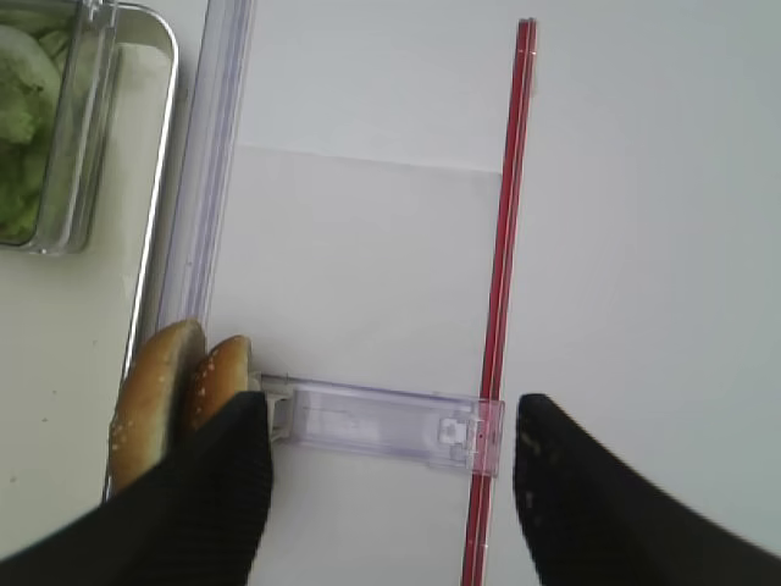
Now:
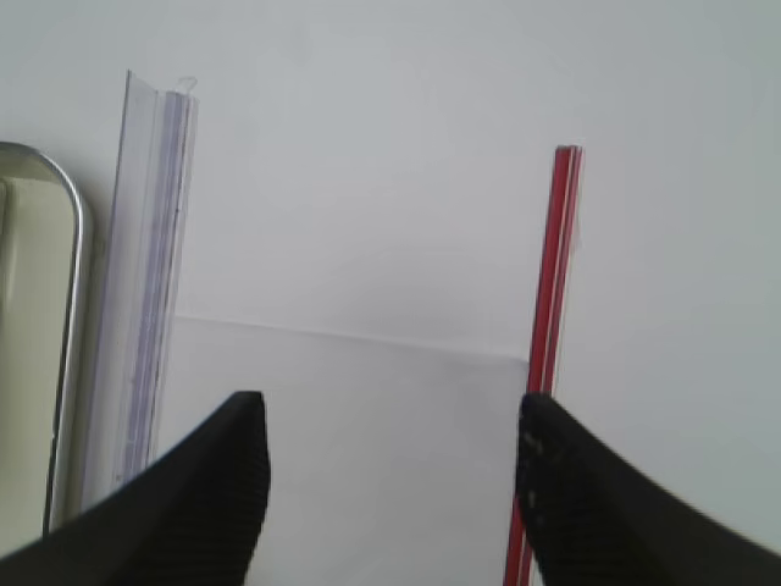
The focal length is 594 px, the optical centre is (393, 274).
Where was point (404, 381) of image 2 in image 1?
[408, 190]
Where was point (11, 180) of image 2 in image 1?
[123, 44]
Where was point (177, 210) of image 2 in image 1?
[241, 68]
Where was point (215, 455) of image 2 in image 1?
on the gripper
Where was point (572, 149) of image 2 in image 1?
[530, 21]
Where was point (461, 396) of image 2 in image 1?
[451, 201]
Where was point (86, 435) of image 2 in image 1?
[167, 229]
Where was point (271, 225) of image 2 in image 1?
[309, 78]
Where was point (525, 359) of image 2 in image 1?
[498, 173]
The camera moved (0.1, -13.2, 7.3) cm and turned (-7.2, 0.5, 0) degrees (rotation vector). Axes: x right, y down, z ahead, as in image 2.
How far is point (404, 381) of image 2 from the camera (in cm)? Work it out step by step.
Match in image 1: (408, 190)
Lens distortion: small
Without the rotation = (408, 190) rotated by (7.2, -0.5, 0) degrees = (403, 112)
Parallax in y = 112 - 381 = -269 px
Pixels from centre = 112 - 274 = -162 px
Depth = (focal length · move down - pixels from centre · move ahead) / parallax = (594 · (-13.2) - (-162) · 7.3) / (-269) = (-7840.8 - (-1182.6)) / (-269) = -6658.2 / (-269) = 24.8 cm
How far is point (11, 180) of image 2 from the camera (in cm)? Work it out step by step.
Match in image 1: (123, 44)
Lens distortion: small
Without the rotation = (123, 44) rotated by (7.2, -0.5, 0) degrees = (100, -48)
Parallax in y = -48 - 180 = -228 px
Pixels from centre = -48 - 274 = -322 px
Depth = (focal length · move down - pixels from centre · move ahead) / parallax = (594 · (-13.2) - (-322) · 7.3) / (-228) = (-7840.8 - (-2350.6)) / (-228) = -5490.2 / (-228) = 24.1 cm
